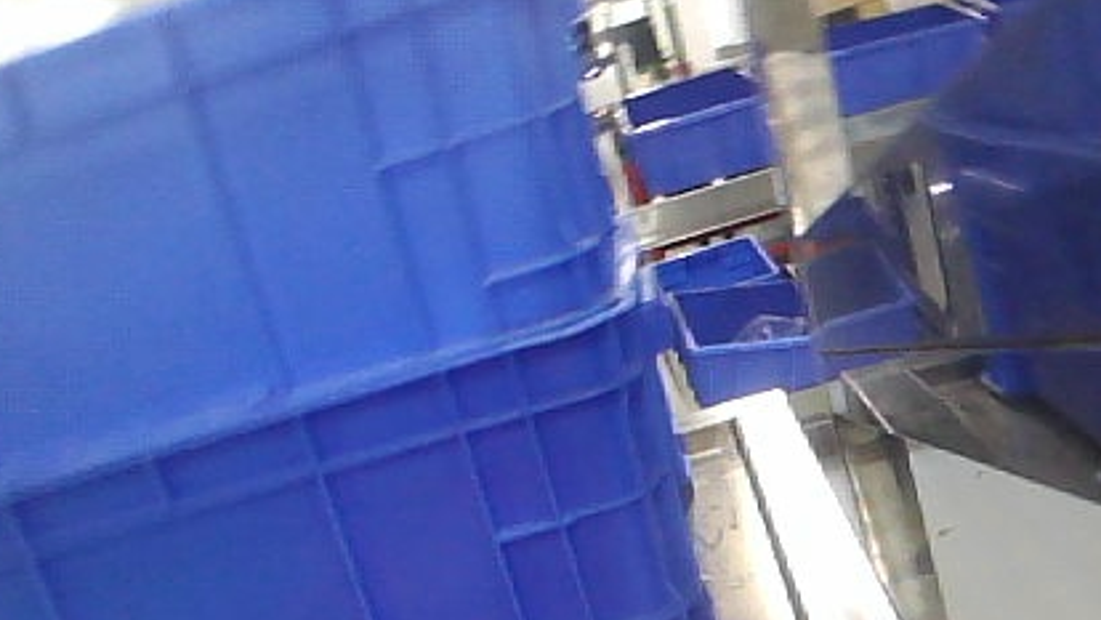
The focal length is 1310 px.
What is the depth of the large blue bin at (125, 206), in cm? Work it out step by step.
Real size ~ 15.8 cm
Endpoints: (68, 45), (206, 432)
Size in pixels = sqrt((206 - 68)**2 + (432 - 45)**2) = 411 px
Distance = focal length * real size / size in pixels = 1310 * 15.8 / 411 = 50.4 cm
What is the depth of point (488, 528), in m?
0.55
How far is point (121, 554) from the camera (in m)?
0.57
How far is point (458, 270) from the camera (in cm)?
51.5
